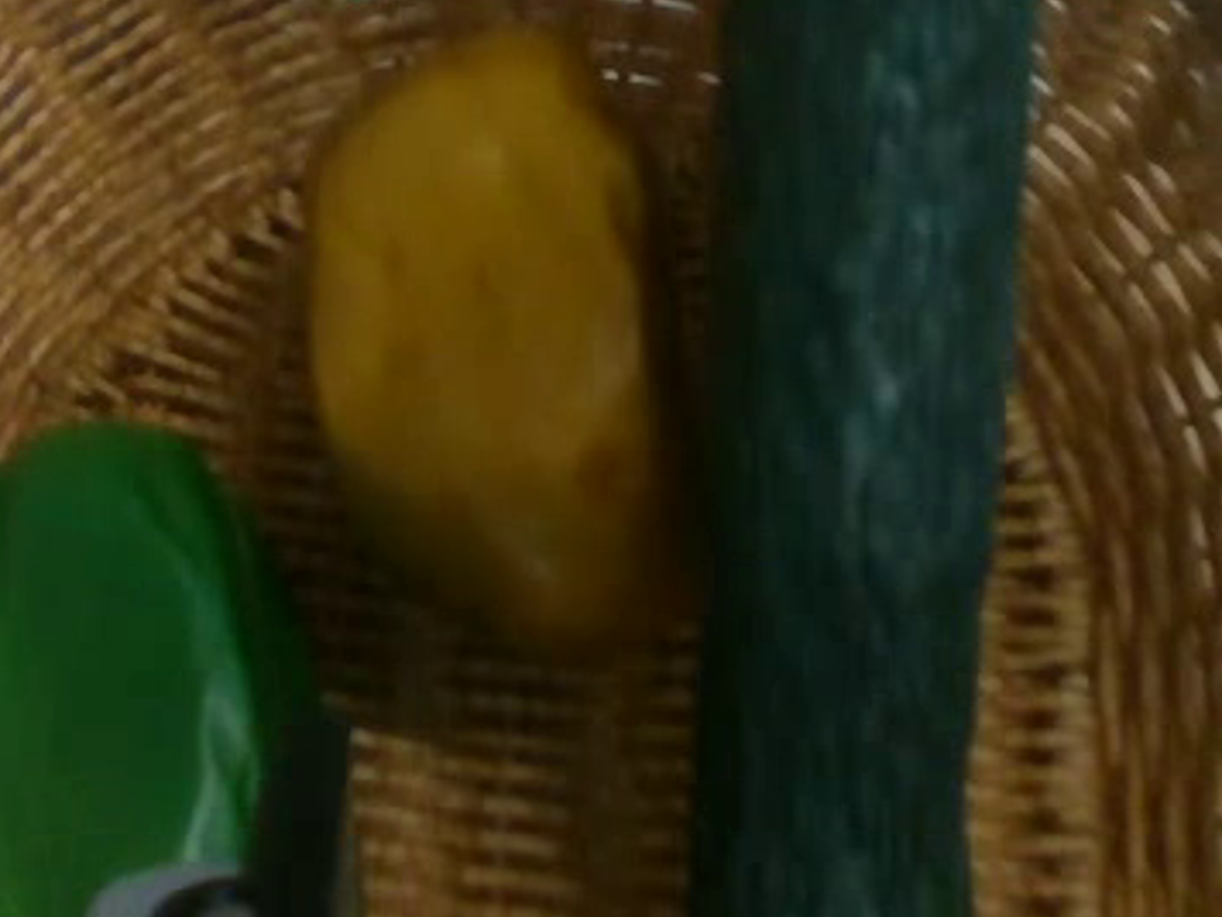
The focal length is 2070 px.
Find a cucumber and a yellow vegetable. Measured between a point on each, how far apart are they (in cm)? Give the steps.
Cucumber: pixel (883, 259), depth: about 23.8 cm
Yellow vegetable: pixel (485, 331), depth: about 27.9 cm
Offset across the image: about 4.6 cm
Depth offset = 27.9 - 23.8 = 4.1 cm
Distance = sqrt(offset across the image^2 + depth offset^2) = sqrt(4.6^2 + 4.1^2) = 6.2 cm
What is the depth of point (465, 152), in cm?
28.9
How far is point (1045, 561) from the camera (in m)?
0.302
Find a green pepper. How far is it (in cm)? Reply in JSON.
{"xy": [29, 702], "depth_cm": 25.8}
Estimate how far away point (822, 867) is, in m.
0.236
